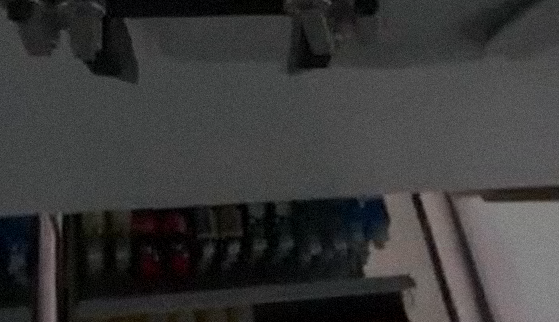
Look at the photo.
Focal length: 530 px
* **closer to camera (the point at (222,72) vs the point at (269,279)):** point at (222,72)
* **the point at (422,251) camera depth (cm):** 227
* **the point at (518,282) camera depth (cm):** 235
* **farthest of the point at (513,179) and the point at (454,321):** point at (454,321)
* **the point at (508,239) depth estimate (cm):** 244
